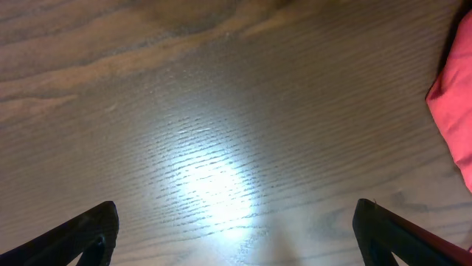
TCP vertical move in camera frame for the fabric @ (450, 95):
up
remaining stroke from fingertips to the fabric:
0.12 m
L/R of the fabric w.r.t. gripper:
right
